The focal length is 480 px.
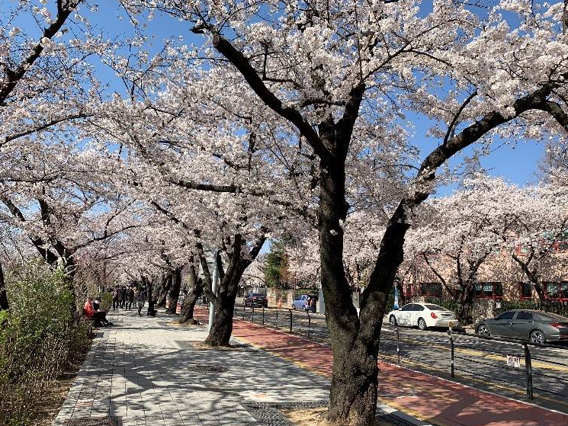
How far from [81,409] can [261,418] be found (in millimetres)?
2814

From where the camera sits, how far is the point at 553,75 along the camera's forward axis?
266 inches

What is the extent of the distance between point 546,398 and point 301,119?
7.73 metres

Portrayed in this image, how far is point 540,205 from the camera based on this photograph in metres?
26.7

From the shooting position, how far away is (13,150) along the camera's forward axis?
11415 millimetres

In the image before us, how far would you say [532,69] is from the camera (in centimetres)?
640

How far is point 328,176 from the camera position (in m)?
7.28

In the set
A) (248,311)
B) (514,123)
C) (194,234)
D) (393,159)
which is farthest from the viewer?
(248,311)

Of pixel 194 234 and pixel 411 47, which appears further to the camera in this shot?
pixel 194 234

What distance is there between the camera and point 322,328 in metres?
24.6

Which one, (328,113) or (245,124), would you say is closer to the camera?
(328,113)

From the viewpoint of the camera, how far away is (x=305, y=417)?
23.9 feet

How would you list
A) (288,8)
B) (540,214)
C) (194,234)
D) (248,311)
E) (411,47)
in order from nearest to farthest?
(411,47) → (288,8) → (194,234) → (540,214) → (248,311)

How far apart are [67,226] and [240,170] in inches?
334

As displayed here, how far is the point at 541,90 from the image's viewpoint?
668 cm

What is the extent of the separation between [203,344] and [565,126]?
12613 mm

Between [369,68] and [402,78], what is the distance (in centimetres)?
220

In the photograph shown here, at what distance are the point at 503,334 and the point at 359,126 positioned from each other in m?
14.0

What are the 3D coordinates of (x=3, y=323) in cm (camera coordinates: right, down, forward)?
(-449, 177, 771)

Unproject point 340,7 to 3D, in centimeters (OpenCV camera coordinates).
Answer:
(97, -354, 830)

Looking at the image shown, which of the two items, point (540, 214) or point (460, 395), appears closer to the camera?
point (460, 395)

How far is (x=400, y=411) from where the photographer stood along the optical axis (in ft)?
26.1

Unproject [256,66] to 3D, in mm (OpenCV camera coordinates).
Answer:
(-503, -2688, 8851)
